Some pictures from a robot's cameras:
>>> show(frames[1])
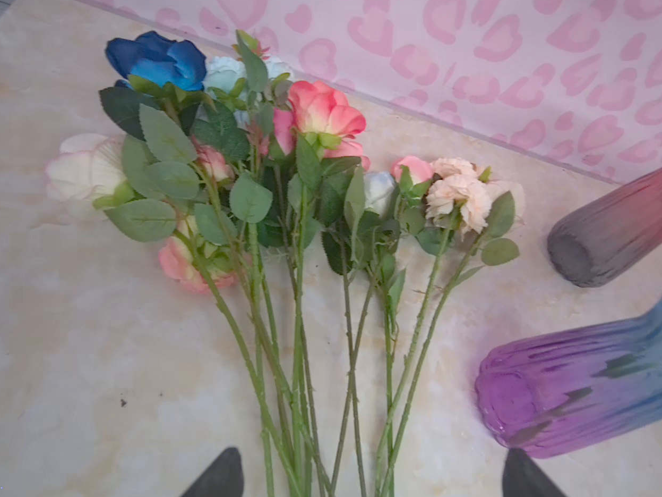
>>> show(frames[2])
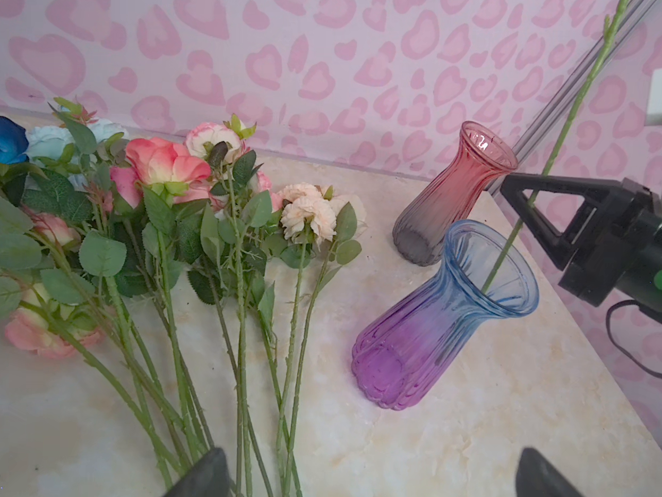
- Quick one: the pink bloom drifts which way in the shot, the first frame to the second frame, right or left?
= left
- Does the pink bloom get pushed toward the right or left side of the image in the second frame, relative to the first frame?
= left
